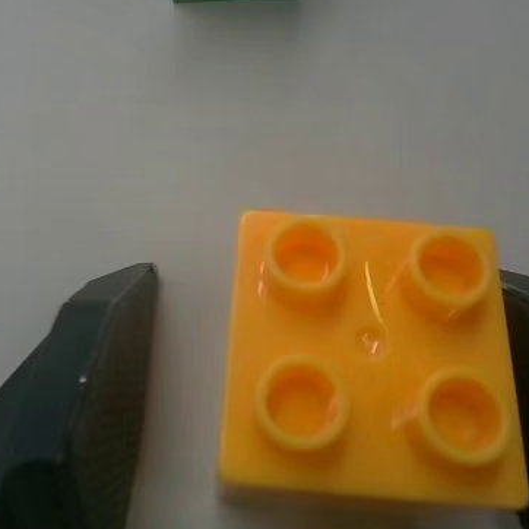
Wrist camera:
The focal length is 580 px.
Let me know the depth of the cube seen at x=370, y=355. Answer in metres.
0.074 m
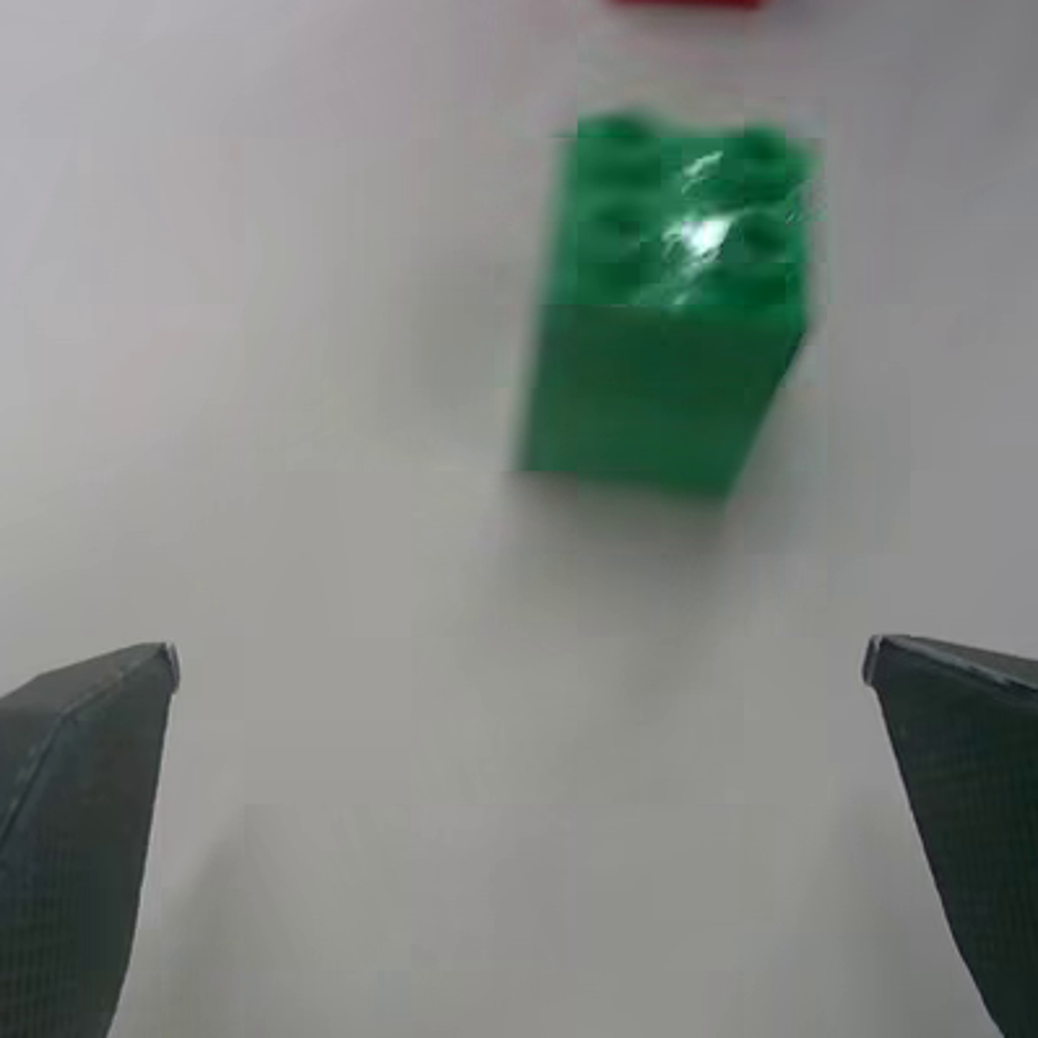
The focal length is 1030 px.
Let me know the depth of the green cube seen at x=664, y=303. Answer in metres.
0.121 m
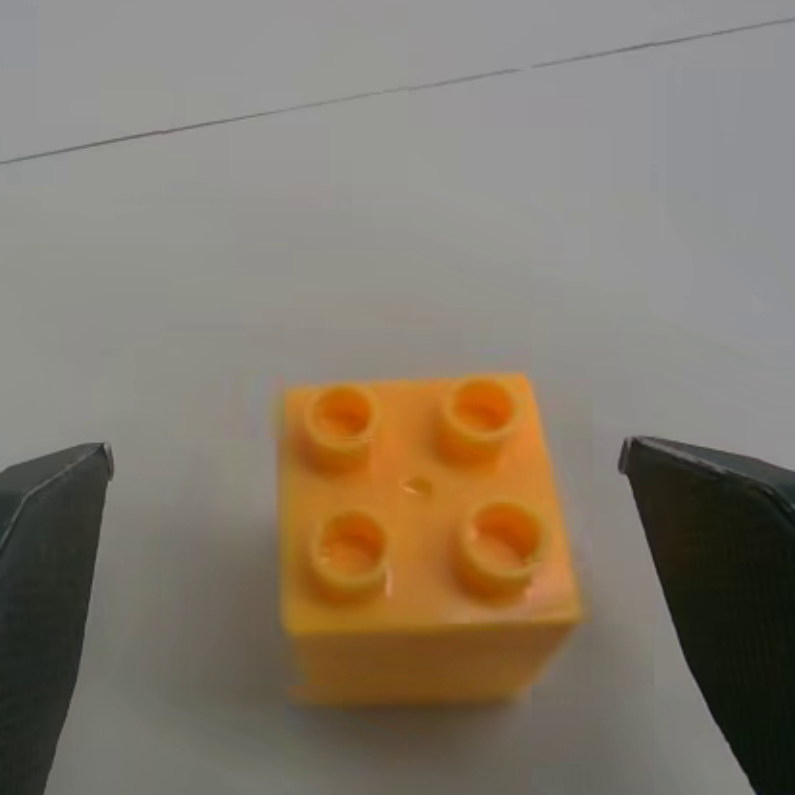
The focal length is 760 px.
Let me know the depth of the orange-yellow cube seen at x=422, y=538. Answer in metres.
0.084 m
